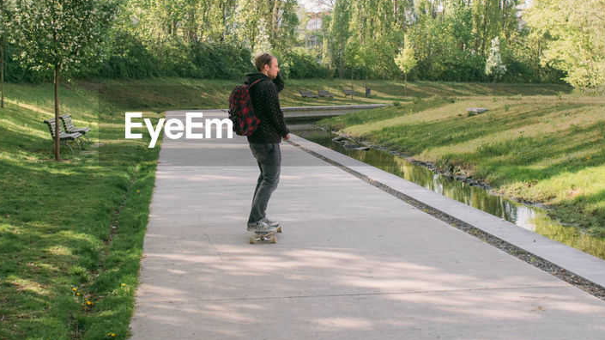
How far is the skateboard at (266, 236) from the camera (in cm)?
798.0
